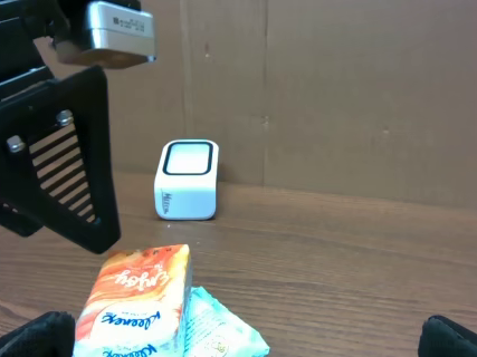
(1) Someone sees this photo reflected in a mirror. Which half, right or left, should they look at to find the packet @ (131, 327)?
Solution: Right.
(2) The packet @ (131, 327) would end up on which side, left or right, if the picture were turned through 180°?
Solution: Right.
